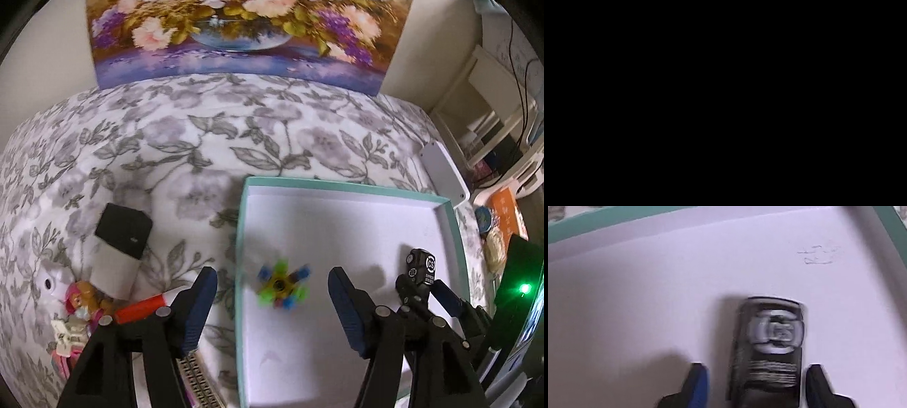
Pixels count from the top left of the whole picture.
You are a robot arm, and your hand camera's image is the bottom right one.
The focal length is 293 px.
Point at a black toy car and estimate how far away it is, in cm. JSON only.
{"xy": [767, 378], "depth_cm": 11.1}
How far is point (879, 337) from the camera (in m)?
0.150
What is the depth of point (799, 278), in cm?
16.3
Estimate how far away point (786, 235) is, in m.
0.176
